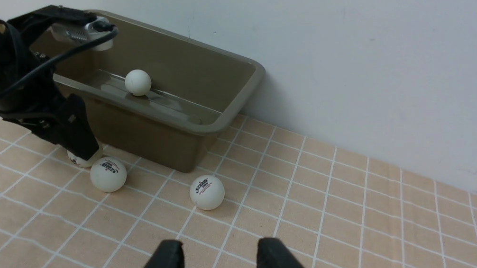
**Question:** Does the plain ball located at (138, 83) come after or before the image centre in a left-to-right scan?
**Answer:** Before

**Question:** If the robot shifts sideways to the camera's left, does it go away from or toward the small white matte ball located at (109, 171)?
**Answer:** Toward

